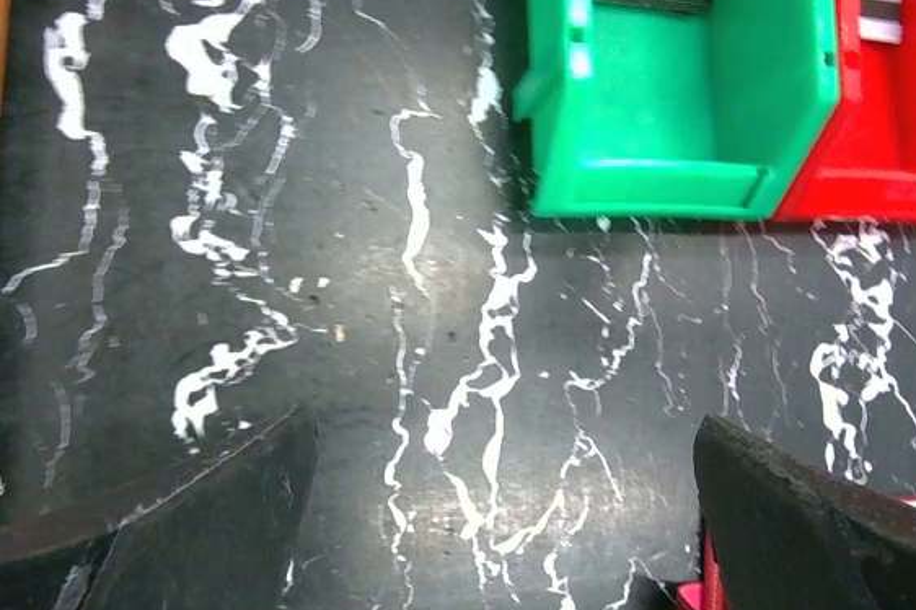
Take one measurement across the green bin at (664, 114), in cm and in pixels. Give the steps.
Physical size ≈ 13.5 cm
Opposite edges: (519, 83), (838, 83)
Apparent size = 838 - 519 = 319 px
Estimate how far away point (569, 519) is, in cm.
31.2
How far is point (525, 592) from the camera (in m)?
0.306
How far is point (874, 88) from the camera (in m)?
0.361
